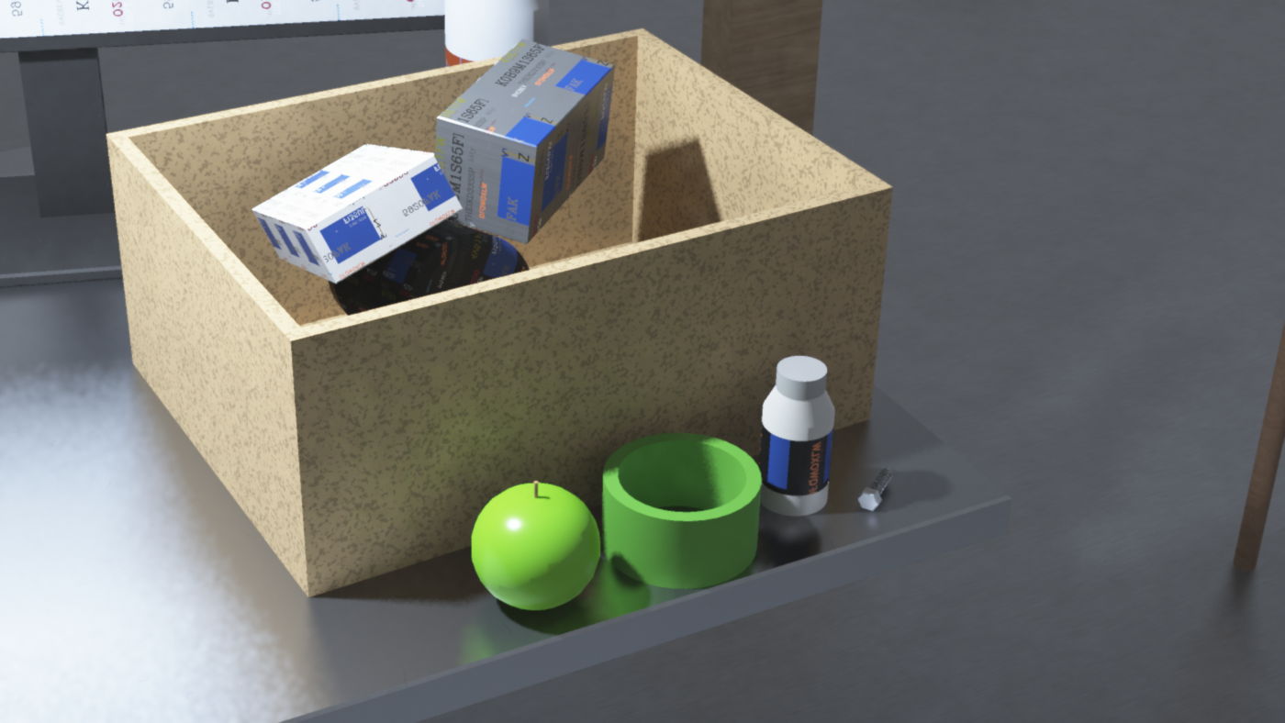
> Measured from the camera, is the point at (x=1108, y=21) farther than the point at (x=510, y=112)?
Yes.
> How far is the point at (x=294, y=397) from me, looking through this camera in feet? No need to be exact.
4 ft.
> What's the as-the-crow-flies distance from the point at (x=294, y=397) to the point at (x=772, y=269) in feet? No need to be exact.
1 ft.
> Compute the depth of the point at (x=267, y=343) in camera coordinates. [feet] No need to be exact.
4 ft.
